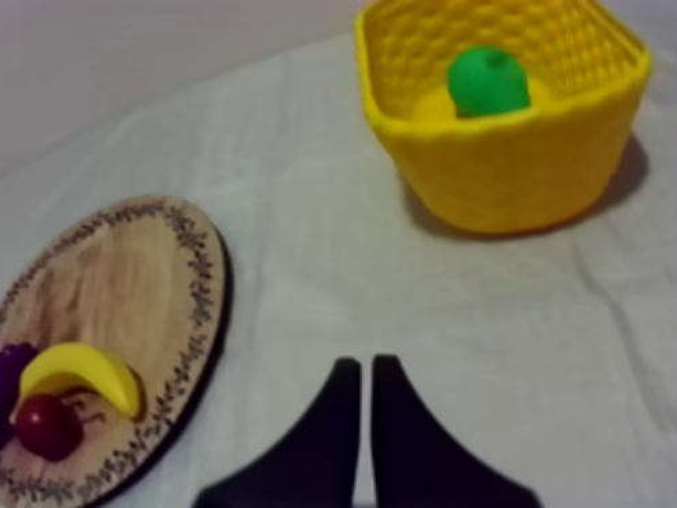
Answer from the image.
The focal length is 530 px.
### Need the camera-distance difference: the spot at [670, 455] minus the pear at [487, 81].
approx. -152 millimeters

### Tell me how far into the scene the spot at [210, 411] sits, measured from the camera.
approx. 325 millimeters

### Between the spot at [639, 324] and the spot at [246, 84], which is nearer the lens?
the spot at [639, 324]

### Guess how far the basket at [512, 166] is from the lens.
approx. 282 millimeters

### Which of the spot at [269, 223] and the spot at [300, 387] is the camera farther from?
the spot at [269, 223]

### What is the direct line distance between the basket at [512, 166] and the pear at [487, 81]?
approx. 114 millimeters

